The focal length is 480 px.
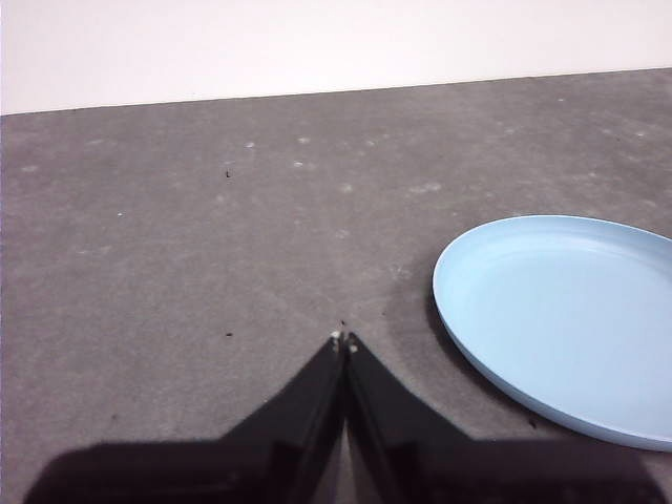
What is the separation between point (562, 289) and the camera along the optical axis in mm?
331

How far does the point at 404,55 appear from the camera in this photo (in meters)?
0.745

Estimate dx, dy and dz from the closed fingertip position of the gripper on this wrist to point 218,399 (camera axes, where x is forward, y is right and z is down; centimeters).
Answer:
(13.5, -6.8, 5.0)

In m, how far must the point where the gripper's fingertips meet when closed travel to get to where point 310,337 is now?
0.177

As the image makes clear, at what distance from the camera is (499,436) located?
0.240 m

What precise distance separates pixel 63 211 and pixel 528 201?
1.400 feet

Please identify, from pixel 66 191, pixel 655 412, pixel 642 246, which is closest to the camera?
pixel 655 412

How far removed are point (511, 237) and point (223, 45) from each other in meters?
0.520

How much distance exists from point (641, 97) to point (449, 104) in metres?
0.295

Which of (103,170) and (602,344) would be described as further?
(103,170)

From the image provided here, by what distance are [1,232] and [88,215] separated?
6.7 centimetres

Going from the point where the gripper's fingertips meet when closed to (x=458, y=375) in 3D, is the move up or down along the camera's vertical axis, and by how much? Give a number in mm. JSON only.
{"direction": "down", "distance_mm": 40}

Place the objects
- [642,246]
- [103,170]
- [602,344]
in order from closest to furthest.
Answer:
[602,344]
[642,246]
[103,170]

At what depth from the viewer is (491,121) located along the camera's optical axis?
63.5 centimetres

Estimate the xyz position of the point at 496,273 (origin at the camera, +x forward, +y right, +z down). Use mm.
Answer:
(345, 110, 15)

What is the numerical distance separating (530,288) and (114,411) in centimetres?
26.9

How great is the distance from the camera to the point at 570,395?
10.09 inches

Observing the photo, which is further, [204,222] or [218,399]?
[204,222]

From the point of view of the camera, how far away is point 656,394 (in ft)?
0.840

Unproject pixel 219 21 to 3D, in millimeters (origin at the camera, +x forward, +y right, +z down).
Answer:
(663, -172, -320)

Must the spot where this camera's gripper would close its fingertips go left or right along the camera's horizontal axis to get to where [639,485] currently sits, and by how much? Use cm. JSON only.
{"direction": "right", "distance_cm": 3.1}

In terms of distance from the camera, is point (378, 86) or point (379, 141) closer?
point (379, 141)

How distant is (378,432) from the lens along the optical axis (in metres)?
0.081

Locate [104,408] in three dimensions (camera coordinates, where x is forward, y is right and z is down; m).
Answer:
(0.253, -0.127, 0.083)

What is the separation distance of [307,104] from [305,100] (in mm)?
18

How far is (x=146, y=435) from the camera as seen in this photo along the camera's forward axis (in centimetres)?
24.0

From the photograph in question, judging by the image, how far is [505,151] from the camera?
1.804 feet
